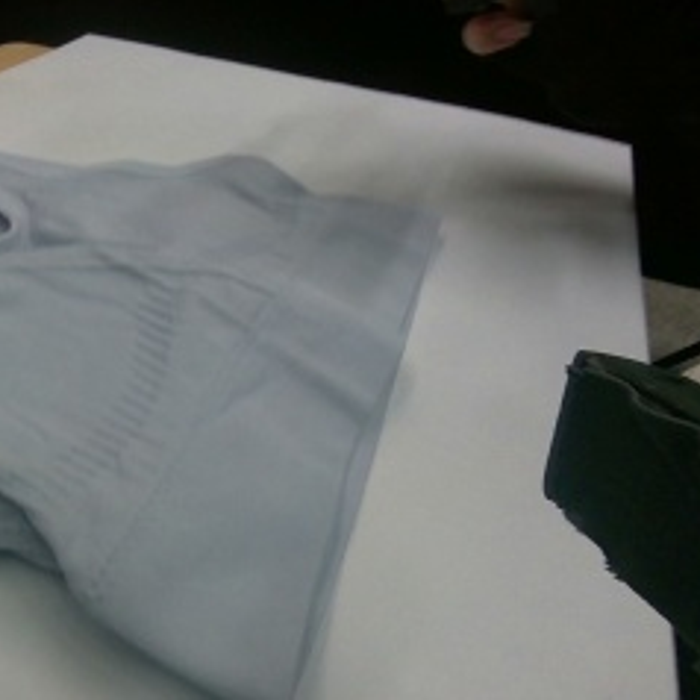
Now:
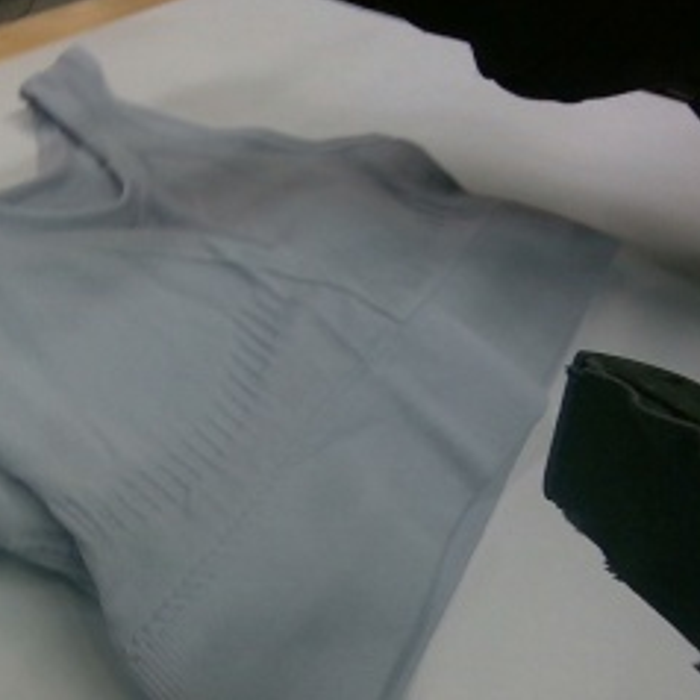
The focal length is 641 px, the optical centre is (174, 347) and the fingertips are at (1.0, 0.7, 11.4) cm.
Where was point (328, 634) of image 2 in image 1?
[259, 552]
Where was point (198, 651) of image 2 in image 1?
[152, 582]
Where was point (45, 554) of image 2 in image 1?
out of view
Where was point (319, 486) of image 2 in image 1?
[230, 437]
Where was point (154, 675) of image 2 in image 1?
[117, 608]
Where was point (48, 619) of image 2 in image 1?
[11, 597]
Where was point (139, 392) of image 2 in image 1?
[59, 384]
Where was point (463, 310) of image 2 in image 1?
[322, 281]
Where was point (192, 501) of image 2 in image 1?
[123, 464]
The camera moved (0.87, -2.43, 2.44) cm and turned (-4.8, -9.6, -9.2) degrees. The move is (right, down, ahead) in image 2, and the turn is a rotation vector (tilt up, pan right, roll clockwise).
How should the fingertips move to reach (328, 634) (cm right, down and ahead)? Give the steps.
In image 1: (259, 552)
Lens distortion: small
With the camera's turn undone = (259, 552) rotated by (4.8, 9.6, 9.2) degrees = (337, 520)
Parallax in y = 520 - 634 = -114 px
Pixels from centre = 520 - 347 = 173 px
Depth = (focal length * move down - pixels from centre * move ahead) / parallax = (641 * (-2.43) - 173 * 2.44) / (-114) = (-1557.63 - 422.12) / (-114) = -1979.75 / (-114) = 17.4 cm
Right of the camera = (x - centre x) * depth / focal length = (328 - 174) * 17.4 / 641 = 4.2 cm
Down from the camera = (y - centre y) * depth / focal length = (634 - 347) * 17.4 / 641 = 7.8 cm
Offset = (right, down, depth) - fingertips = (4.2, 7.8, 17.4) - (1.0, 0.7, 11.4) = (3.2, 7.1, 6.0) cm
Would the fingertips close on that exact spot? no
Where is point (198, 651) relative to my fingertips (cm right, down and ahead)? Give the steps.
In image 1: (152, 582)
Lens distortion: small
With the camera's turn undone = (152, 582) rotated by (4.8, 9.6, 9.2) degrees = (226, 526)
Parallax in y = 526 - 651 = -125 px
Pixels from centre = 526 - 347 = 179 px
Depth = (focal length * move down - pixels from centre * move ahead) / parallax = (641 * (-2.43) - 179 * 2.44) / (-125) = (-1557.63 - 436.76) / (-125) = -1994.39 / (-125) = 16.0 cm
Right of the camera = (x - centre x) * depth / focal length = (198 - 174) * 16.0 / 641 = 0.6 cm
Down from the camera = (y - centre y) * depth / focal length = (651 - 347) * 16.0 / 641 = 7.6 cm
Offset = (right, down, depth) - fingertips = (0.6, 7.6, 16.0) - (1.0, 0.7, 11.4) = (-0.4, 6.9, 4.6) cm
Would the fingertips close on that exact spot? no
